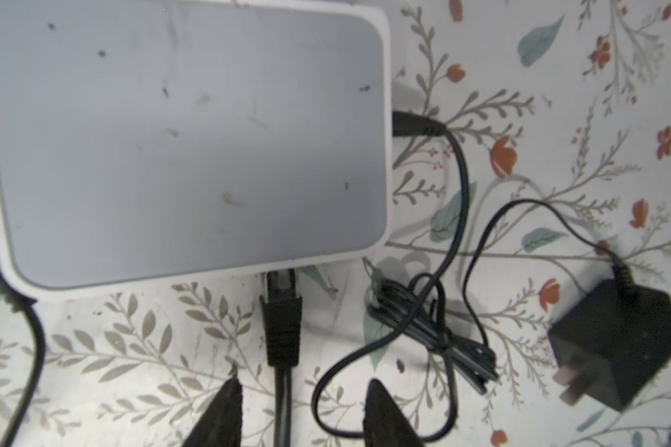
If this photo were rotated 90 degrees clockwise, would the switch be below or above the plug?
above
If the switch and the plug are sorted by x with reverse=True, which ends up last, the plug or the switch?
the switch
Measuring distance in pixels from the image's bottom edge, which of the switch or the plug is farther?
the switch
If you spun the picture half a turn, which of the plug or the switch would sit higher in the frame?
the plug
